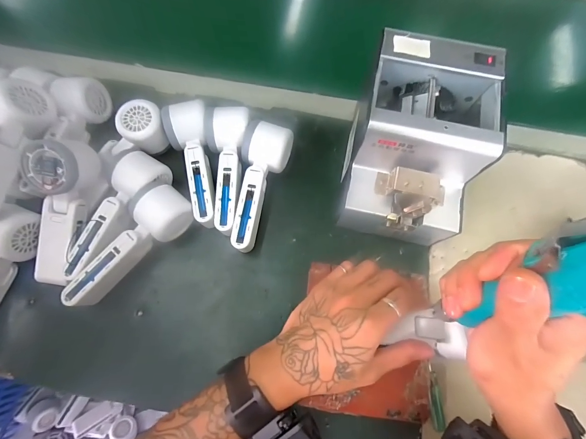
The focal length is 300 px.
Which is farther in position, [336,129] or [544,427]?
[336,129]

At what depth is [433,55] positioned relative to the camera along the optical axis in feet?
0.967

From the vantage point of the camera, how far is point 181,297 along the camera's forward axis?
0.367 meters

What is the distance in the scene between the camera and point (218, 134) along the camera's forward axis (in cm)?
38.0

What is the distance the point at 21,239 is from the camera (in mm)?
332

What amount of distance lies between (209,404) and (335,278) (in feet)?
0.528

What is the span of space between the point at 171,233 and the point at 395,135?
0.269m

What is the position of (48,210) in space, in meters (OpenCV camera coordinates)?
(-0.277, -0.010, 0.341)

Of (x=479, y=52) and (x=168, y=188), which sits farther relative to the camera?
(x=168, y=188)

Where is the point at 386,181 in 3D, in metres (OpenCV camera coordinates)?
(0.100, -0.040, 0.321)

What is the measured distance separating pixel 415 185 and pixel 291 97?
0.232m

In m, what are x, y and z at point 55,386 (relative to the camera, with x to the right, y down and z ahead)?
(-0.284, 0.200, 0.360)

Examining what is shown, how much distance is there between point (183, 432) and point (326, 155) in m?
0.347

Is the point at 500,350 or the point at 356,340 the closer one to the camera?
the point at 500,350

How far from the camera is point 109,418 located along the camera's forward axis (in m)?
0.716

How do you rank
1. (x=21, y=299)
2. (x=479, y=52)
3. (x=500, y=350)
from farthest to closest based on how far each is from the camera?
(x=21, y=299) → (x=479, y=52) → (x=500, y=350)

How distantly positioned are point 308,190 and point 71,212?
0.924 feet

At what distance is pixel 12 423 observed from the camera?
26.99 inches

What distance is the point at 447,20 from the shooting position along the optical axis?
34.03 inches

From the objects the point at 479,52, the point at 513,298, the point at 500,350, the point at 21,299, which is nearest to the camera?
the point at 513,298

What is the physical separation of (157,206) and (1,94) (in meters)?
0.202

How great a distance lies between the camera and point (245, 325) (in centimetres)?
35.7

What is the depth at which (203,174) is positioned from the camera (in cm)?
36.7
